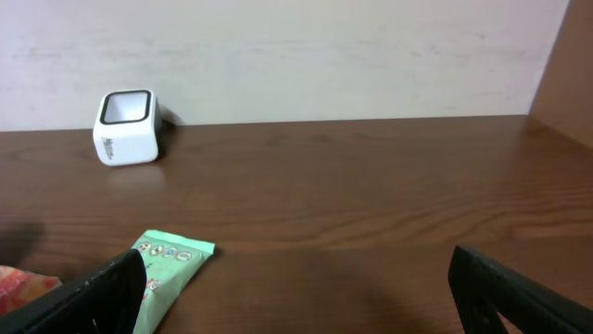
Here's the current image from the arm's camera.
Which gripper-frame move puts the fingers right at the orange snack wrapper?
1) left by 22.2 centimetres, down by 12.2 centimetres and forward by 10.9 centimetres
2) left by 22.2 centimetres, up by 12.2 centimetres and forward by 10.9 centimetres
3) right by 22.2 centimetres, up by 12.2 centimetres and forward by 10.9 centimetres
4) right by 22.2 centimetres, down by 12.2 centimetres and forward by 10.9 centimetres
1
